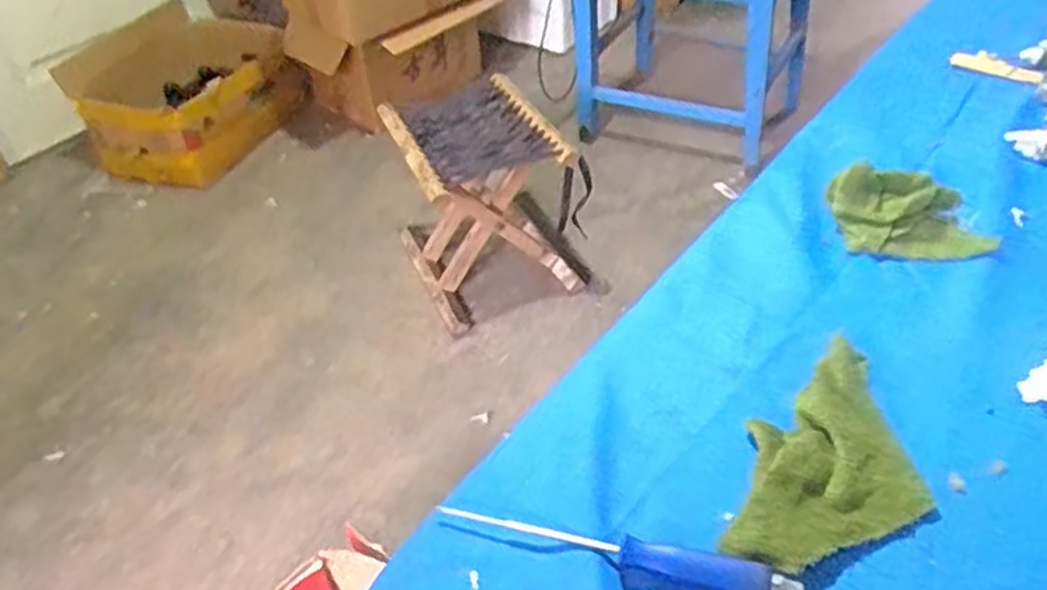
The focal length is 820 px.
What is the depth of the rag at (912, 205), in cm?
59.4
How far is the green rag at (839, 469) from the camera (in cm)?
44.8
